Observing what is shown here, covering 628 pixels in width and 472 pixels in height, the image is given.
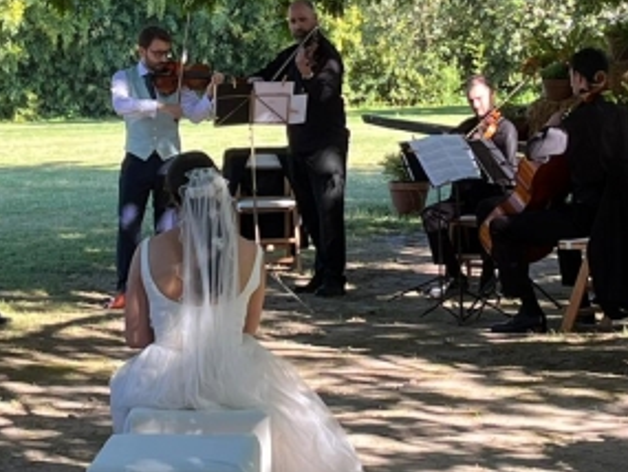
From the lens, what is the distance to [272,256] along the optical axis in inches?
635

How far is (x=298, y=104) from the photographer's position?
13.5 meters

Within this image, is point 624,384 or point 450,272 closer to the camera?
point 624,384

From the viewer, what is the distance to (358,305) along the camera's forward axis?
13684 millimetres

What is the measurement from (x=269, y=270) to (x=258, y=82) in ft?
7.53

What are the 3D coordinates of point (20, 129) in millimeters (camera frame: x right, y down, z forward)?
(-6596, -2399, 43439)

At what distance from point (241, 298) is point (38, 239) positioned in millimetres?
12148

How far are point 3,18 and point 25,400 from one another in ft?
114

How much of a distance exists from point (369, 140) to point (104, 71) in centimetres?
1032

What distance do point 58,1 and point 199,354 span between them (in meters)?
6.62

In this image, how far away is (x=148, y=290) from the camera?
732 cm

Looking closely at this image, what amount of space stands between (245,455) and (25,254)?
1175cm

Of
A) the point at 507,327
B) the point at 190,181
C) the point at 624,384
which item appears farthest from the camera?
the point at 507,327

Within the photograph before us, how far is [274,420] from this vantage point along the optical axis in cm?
721

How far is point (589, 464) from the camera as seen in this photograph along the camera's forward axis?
8.43 meters

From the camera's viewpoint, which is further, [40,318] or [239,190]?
[239,190]

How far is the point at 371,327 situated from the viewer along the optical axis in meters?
12.6

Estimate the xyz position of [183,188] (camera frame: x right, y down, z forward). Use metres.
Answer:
(-0.48, -0.18, 7.17)

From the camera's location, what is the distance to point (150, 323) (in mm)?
7349

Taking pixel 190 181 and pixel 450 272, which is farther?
pixel 450 272

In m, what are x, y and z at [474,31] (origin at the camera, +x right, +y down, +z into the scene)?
(3.55, -4.49, 42.65)

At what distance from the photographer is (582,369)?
1081cm

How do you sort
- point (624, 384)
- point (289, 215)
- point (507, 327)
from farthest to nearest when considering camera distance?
point (289, 215) → point (507, 327) → point (624, 384)
